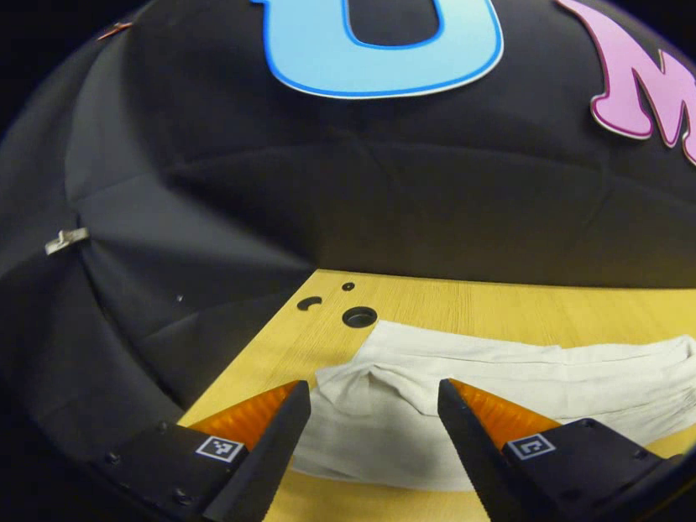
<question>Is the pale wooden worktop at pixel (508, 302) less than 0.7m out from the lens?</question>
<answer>Yes</answer>
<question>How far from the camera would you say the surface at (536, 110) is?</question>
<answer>20.7cm</answer>
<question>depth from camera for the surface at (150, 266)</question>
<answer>47.4cm</answer>
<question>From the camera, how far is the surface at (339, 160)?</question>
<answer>34.6cm</answer>
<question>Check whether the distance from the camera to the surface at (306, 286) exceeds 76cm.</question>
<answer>No</answer>
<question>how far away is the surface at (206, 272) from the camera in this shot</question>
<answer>52.8cm</answer>
